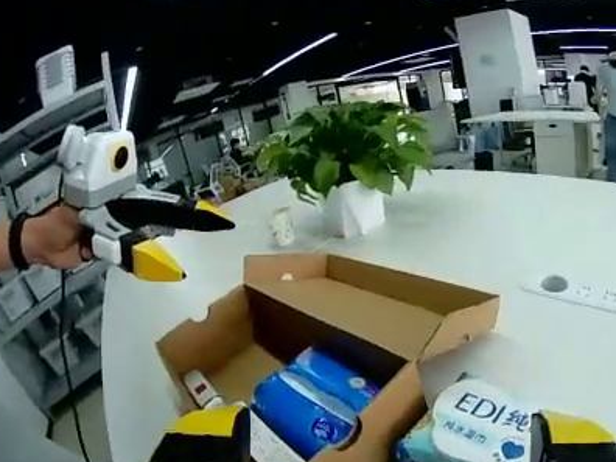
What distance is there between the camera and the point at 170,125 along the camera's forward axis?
575.2 cm

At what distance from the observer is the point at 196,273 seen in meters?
0.84

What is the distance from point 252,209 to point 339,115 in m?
0.82

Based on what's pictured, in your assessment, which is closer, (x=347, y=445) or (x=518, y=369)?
(x=347, y=445)

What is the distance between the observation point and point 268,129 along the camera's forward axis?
6.43 metres

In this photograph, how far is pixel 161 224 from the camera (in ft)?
1.08

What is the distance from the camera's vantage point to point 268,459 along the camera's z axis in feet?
0.65

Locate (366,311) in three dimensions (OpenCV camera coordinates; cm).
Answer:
(6.5, 9.2, 36.0)

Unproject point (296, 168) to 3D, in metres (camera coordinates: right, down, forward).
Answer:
(-0.028, -0.131, 0.693)

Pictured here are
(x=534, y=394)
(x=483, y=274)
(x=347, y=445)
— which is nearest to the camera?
(x=347, y=445)

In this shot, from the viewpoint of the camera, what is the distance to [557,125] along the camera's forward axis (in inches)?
85.71

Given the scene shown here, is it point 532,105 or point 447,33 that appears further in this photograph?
point 447,33

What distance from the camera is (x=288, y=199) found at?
4.338 ft

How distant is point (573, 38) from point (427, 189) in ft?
21.43

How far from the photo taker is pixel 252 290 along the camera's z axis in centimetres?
42.5

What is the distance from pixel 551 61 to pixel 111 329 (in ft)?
24.18

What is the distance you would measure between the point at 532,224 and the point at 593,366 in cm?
38.6

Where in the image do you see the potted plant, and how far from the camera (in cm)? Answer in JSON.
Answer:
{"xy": [344, 154], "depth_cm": 63.4}
